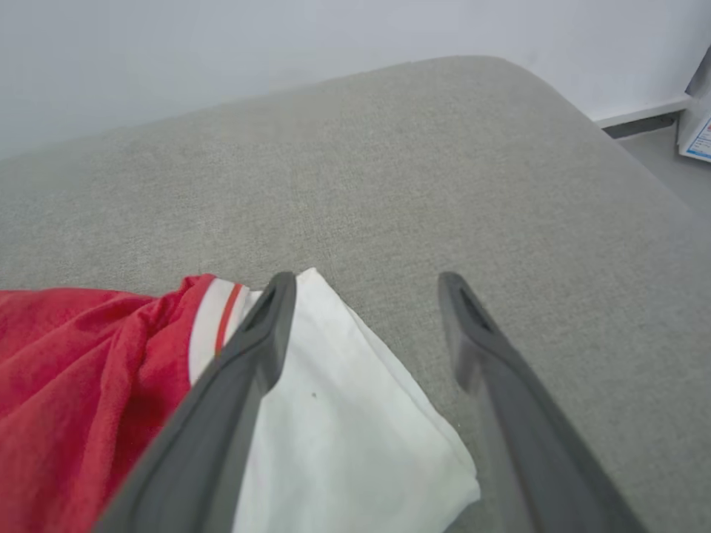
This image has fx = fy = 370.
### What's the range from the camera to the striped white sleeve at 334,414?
17.3 centimeters

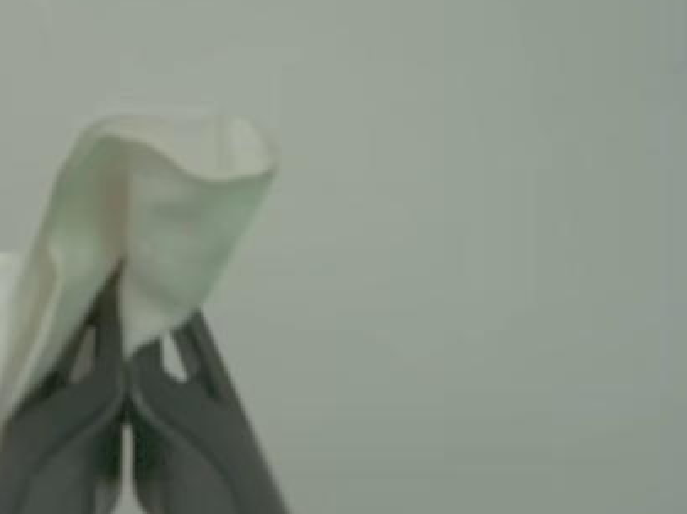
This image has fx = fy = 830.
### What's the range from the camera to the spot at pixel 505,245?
37.2 centimeters

